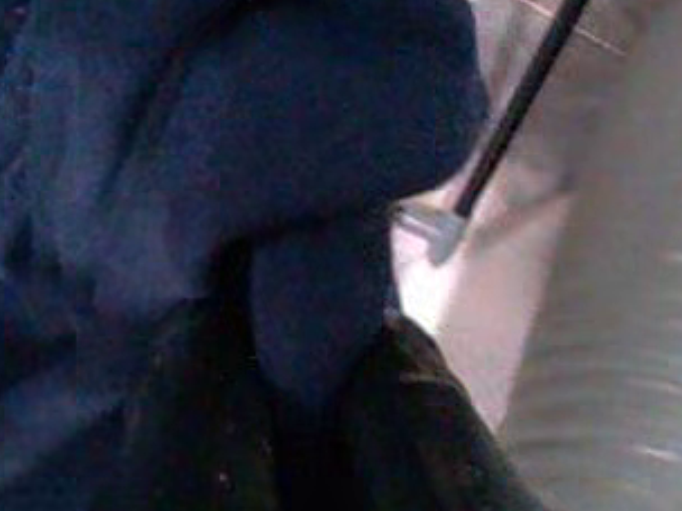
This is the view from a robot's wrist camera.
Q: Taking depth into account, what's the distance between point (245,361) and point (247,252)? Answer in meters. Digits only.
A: 0.009
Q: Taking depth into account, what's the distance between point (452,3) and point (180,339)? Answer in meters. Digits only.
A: 0.036
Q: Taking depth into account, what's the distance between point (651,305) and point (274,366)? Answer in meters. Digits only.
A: 0.432
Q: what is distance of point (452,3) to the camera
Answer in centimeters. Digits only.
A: 7.9
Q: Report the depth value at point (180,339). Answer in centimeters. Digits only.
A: 7.1
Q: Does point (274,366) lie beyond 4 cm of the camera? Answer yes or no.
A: Yes
